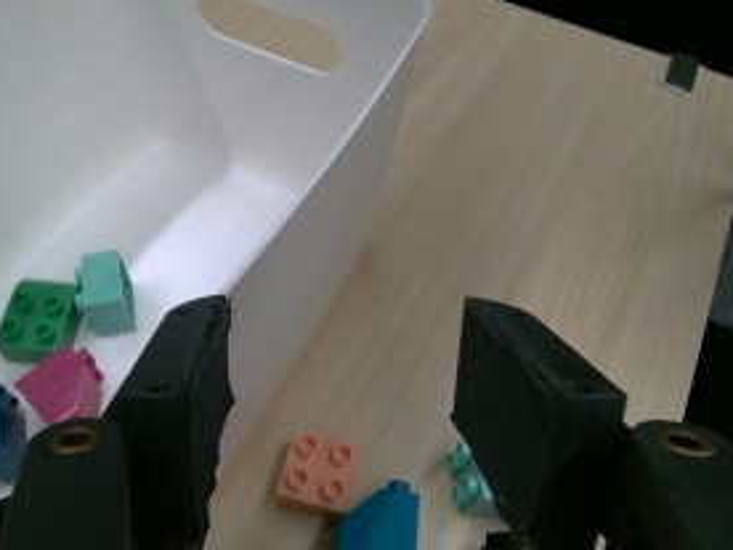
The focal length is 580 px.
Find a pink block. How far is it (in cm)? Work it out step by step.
Location: (62, 383)
Edge pixels: (37, 412), (96, 367)
Span in the image = sqrt((96 - 37)^2 + (412 - 367)^2) = 74 px
True span: about 3.3 cm
Distance = focal length * true span / span in the image = 580 * 3.3 / 74 = 25.9 cm
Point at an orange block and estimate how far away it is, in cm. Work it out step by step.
Location: (320, 474)
Edge pixels: (309, 508), (329, 439)
Span in the image = sqrt((329 - 309)^2 + (508 - 439)^2) = 72 px
True span: about 3.1 cm
Distance = focal length * true span / span in the image = 580 * 3.1 / 72 = 25.0 cm
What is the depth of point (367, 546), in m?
0.230
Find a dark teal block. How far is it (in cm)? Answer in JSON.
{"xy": [378, 530], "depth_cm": 23.3}
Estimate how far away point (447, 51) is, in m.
0.460
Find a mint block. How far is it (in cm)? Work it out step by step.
Location: (104, 293)
Edge pixels: (98, 254), (109, 336)
Span in the image = sqrt((109 - 98)^2 + (336 - 254)^2) = 83 px
True span: about 4.2 cm
Distance = focal length * true span / span in the image = 580 * 4.2 / 83 = 29.3 cm
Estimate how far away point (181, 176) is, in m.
0.365
